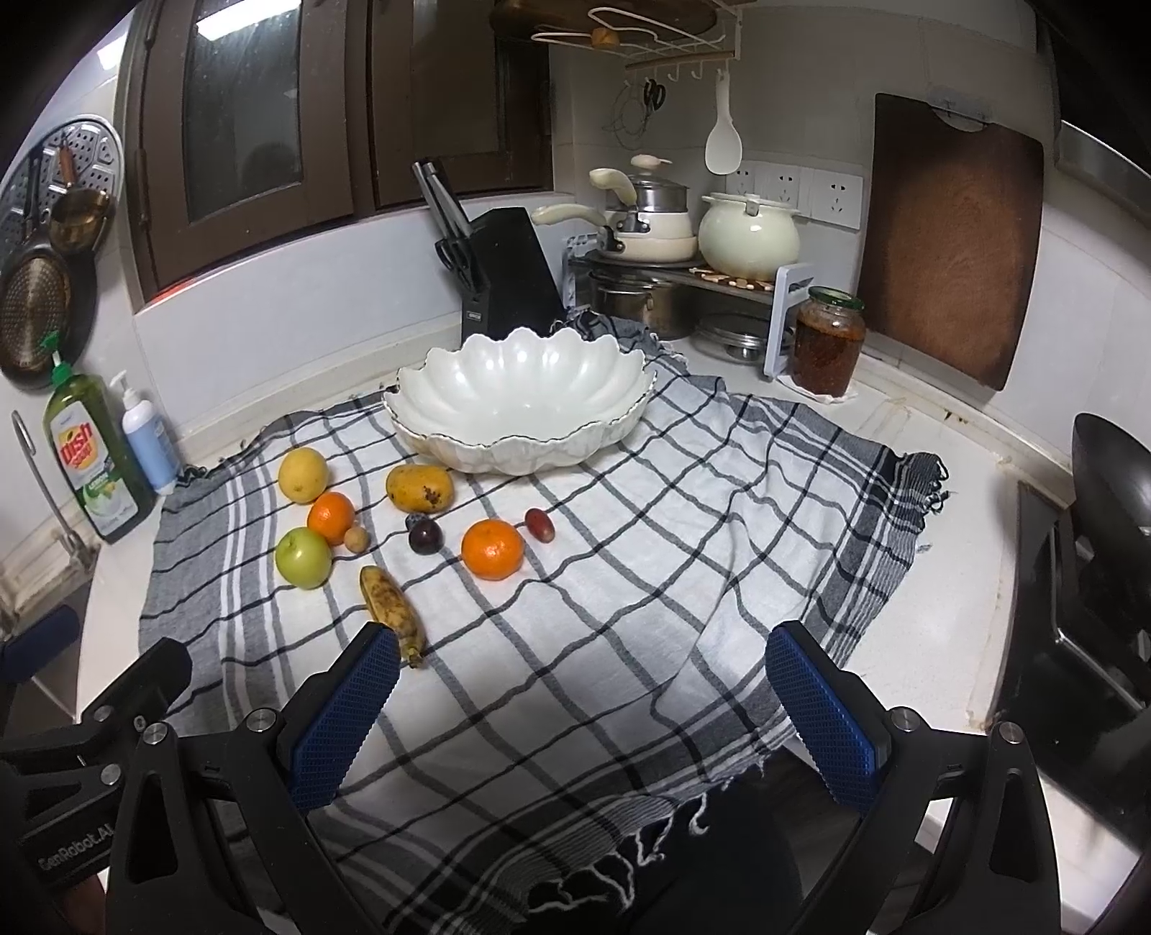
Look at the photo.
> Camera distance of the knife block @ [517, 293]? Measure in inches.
Estimated at 24.4 inches.
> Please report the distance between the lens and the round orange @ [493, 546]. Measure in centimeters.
Close to 30.8 centimeters.
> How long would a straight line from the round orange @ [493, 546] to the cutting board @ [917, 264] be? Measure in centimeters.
About 66.1 centimeters.
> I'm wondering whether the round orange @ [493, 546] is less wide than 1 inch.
no
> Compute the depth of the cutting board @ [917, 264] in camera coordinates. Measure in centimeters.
That's 43.0 centimeters.
